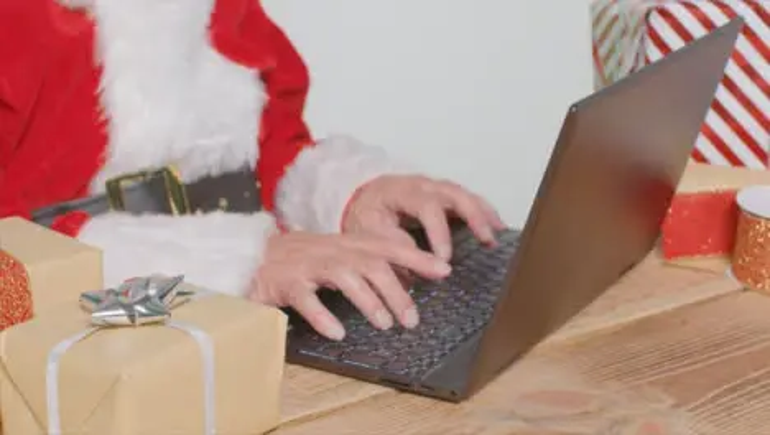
Which object is bigger overall: the white fur trim near [181, 247] or the gold belt buckle?
A. the white fur trim B. the gold belt buckle
Answer:
A.
In terms of depth, which comes first from the camera: the black belt or the laptop?
A. the black belt B. the laptop
Answer:
B.
Please give distance of the laptop keyboard near [435, 310] from the black belt near [165, 195].
A. 0.3 meters B. 0.6 meters
Answer:
A.
What does the laptop measure lengthwise?
A. 0.6 meters B. 0.4 meters
Answer:
B.
